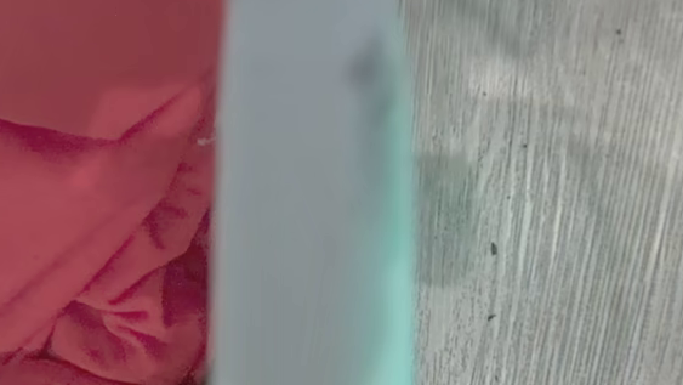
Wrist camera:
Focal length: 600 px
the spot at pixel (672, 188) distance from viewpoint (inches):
8
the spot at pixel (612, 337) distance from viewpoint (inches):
9
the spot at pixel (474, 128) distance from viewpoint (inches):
9
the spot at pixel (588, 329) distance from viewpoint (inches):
9
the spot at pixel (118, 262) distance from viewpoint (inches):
7
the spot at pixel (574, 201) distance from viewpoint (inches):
9
